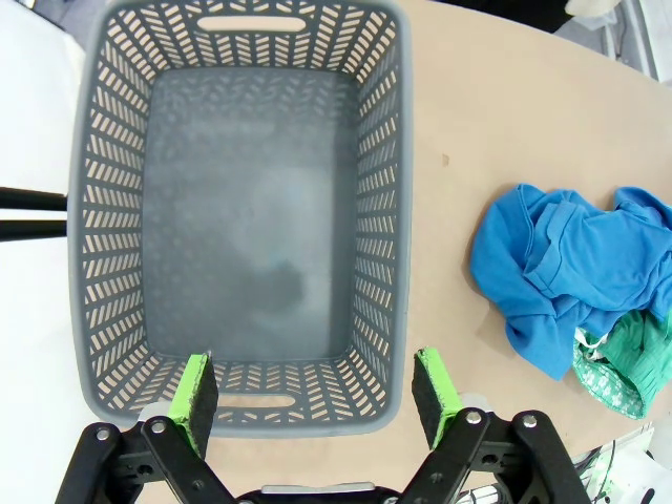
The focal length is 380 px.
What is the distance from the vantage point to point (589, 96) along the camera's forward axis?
39.2 centimetres

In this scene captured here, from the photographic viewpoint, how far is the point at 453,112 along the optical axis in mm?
365

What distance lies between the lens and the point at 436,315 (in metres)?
0.38

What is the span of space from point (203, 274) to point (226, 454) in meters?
0.20

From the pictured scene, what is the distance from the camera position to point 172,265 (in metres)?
0.33

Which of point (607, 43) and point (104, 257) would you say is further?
point (607, 43)

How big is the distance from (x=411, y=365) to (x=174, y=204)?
0.924 ft

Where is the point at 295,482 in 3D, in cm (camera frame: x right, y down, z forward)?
(-4.5, 25.7, 37.1)

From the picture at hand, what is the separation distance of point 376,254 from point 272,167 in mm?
131

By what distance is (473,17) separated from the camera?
1.185 ft

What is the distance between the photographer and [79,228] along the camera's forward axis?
0.21 meters

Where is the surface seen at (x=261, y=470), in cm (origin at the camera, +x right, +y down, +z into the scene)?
(-8.1, 23.9, 36.5)

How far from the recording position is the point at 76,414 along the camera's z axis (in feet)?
1.94

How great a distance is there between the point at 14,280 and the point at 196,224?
1.406 ft

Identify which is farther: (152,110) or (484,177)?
(484,177)

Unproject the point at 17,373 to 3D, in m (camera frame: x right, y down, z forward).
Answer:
(-0.514, 0.195, 0.436)

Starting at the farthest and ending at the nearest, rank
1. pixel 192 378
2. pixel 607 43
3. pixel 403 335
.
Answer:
pixel 607 43
pixel 403 335
pixel 192 378

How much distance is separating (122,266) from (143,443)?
234 mm

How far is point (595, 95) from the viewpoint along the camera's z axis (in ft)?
1.29

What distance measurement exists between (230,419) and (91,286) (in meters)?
0.14

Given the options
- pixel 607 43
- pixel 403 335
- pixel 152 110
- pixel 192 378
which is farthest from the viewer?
pixel 607 43

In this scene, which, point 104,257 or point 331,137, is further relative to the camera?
point 331,137

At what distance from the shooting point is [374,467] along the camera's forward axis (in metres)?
0.38
